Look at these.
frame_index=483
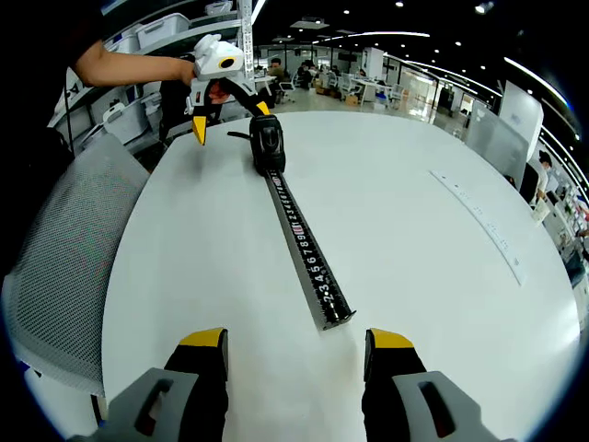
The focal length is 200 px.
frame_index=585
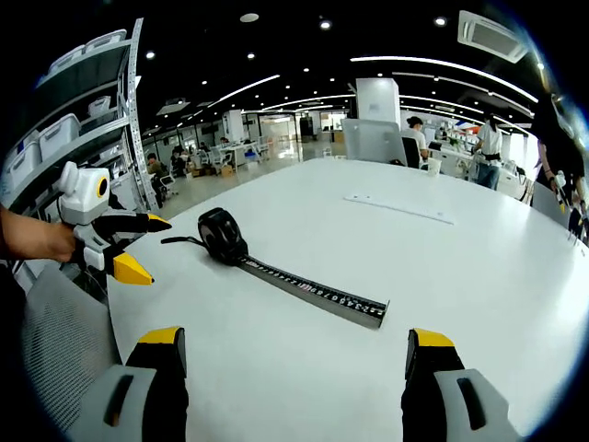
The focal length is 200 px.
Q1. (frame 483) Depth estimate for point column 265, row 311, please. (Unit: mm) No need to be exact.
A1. 156 millimetres

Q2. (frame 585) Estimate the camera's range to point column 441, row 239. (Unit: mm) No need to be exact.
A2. 303 millimetres

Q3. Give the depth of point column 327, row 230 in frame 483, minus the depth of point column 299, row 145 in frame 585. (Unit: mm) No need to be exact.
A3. -4744 millimetres

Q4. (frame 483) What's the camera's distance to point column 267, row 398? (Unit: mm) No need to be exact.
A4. 108 millimetres

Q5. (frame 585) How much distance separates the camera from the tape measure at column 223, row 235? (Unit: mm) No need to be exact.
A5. 281 millimetres

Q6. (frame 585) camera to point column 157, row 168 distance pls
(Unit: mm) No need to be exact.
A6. 3361 millimetres

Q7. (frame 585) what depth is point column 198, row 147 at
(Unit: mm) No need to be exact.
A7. 5029 millimetres

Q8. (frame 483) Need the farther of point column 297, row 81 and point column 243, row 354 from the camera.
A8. point column 297, row 81

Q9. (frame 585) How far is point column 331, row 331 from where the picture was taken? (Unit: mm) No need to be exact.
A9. 189 millimetres

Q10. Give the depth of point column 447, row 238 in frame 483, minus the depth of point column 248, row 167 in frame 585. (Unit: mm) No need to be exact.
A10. -4333 millimetres

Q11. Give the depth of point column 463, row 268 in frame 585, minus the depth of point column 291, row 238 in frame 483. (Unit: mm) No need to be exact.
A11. 33 millimetres

